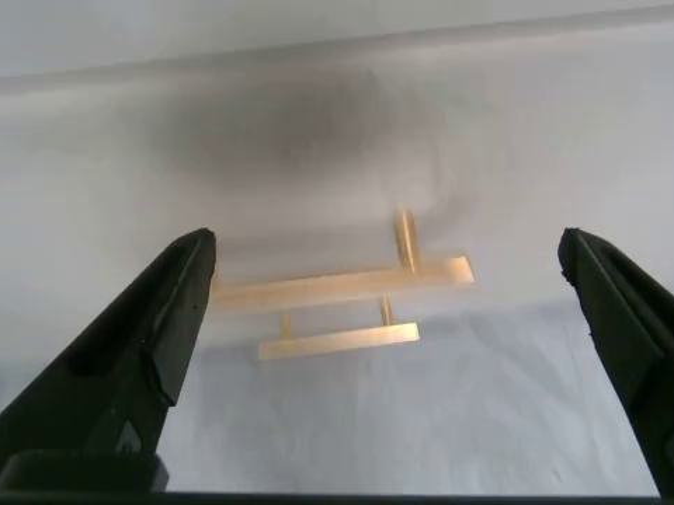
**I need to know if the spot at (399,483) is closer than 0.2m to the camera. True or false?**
False

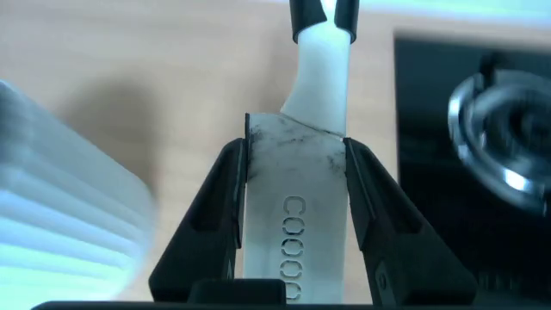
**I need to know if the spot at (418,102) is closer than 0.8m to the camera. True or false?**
True

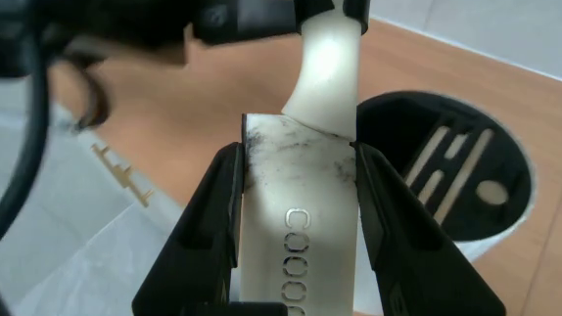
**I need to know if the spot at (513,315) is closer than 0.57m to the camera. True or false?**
True

